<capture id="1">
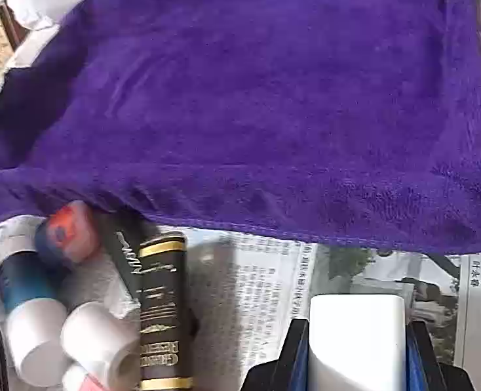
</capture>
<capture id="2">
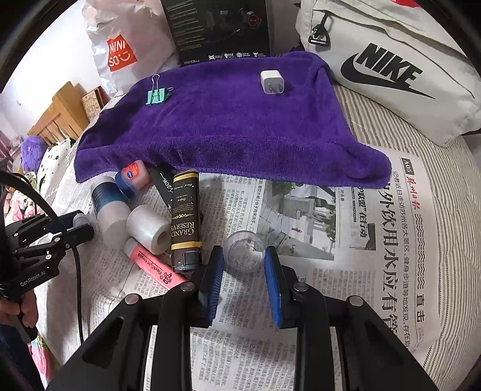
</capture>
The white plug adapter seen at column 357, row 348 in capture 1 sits 9.6cm from the camera.
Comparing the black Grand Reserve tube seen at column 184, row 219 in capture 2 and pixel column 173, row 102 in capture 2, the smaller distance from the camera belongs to the black Grand Reserve tube seen at column 184, row 219 in capture 2.
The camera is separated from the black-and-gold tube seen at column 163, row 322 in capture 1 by 15.1cm.
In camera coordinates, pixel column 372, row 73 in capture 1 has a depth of 20.4cm.
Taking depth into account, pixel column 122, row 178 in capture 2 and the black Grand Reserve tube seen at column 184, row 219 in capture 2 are 9.7cm apart.
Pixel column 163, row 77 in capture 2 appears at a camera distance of 26.2cm.
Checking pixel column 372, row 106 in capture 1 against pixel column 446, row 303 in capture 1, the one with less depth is pixel column 446, row 303 in capture 1.
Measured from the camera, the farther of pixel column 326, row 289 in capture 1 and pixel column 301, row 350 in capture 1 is pixel column 326, row 289 in capture 1.
